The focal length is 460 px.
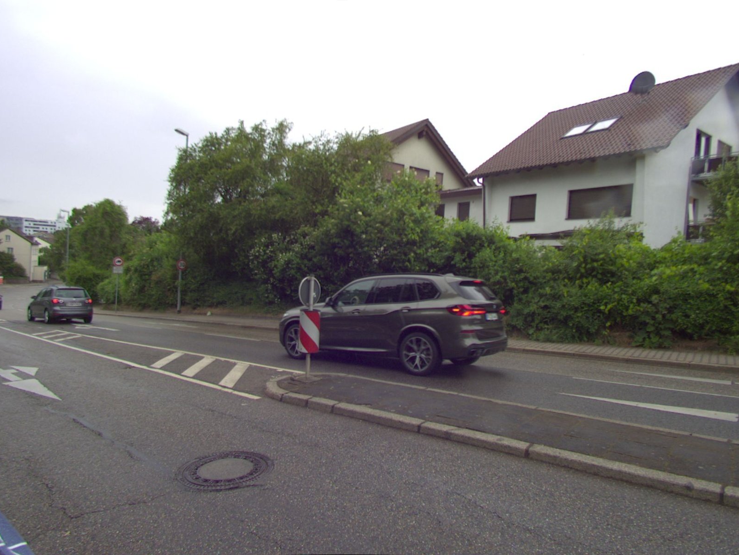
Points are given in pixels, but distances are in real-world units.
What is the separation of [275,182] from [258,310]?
20.3 ft

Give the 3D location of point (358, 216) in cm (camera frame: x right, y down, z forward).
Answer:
(-44, -222, 1736)

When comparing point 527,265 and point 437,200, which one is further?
point 437,200

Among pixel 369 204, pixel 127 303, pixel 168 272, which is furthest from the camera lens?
pixel 127 303

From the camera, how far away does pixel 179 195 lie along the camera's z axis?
24.0 meters

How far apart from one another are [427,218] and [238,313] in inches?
438

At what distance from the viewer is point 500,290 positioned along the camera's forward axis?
7319 millimetres

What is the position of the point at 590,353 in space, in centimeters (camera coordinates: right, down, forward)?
(525, 175, 1131)

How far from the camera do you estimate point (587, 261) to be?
13.4 metres

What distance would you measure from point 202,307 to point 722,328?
22.6 m

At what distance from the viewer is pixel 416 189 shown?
19.4 m

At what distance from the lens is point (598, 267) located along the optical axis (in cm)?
1324

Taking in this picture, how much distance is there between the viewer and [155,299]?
91.2 ft

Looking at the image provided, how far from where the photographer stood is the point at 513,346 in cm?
722

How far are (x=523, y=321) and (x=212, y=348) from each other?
775cm

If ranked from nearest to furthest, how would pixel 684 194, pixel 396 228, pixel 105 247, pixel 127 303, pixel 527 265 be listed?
pixel 527 265
pixel 396 228
pixel 684 194
pixel 127 303
pixel 105 247

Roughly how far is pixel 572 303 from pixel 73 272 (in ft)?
145

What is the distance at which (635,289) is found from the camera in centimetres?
1223

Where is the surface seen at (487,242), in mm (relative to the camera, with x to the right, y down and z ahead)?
(3939, -1141, 15743)

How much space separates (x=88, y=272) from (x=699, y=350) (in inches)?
1834

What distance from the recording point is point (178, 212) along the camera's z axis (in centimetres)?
2269

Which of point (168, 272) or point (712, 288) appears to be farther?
point (168, 272)

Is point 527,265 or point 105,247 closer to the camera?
point 527,265
